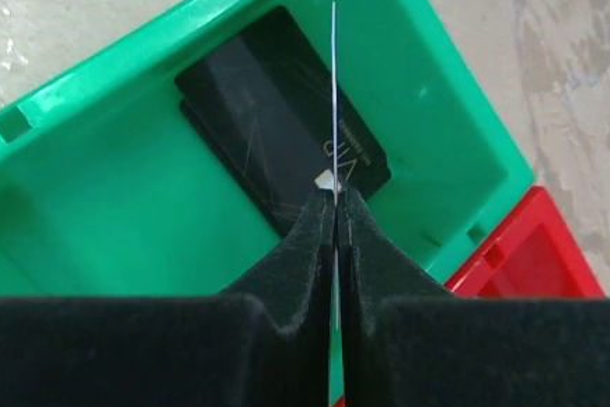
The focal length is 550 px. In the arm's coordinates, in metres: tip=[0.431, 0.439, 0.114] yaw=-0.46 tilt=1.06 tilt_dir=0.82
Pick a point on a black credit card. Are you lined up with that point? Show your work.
Black credit card: pixel (257, 96)
Spot straight below the gripper: (238, 198)
Offset right in the picture ≈ 0.006 m
Offset up in the picture ≈ 0.043 m
Picture right, in the arm's axes = (cos(yaw), sin(yaw)) = (cos(-0.46), sin(-0.46)) = (0.896, -0.444)
Picture up, in the arm's axes = (-sin(yaw), cos(yaw)) = (0.444, 0.896)
Move = offset right · picture right + offset up · picture up = 0.006 · (0.896, -0.444) + 0.043 · (0.444, 0.896) = (0.024, 0.036) m
New position = tip + move = (0.431, 0.439) + (0.024, 0.036) = (0.455, 0.475) m
Distance to move = √(0.024² + 0.036²) = 0.043 m
Lined up (within 0.02 m)? 0.043 ≥ 0.02, so no
